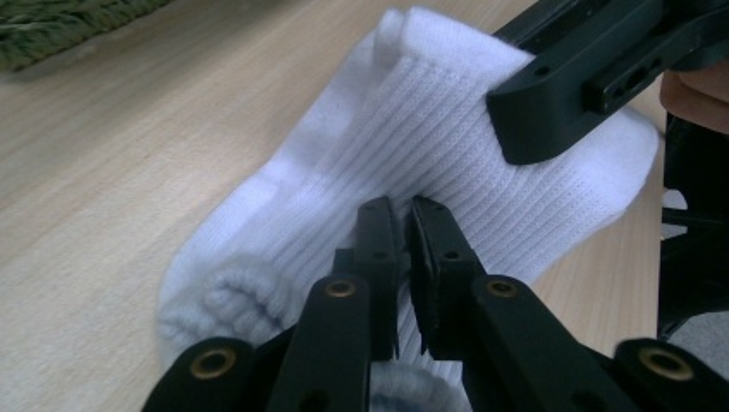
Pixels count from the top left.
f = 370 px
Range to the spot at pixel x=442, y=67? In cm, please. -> 8.3
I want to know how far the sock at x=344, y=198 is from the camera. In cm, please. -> 9.0
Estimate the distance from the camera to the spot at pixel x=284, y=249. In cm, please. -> 8.8
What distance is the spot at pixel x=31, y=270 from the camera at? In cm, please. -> 8.2
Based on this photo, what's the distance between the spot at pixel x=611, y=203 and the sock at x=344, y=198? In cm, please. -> 6.8
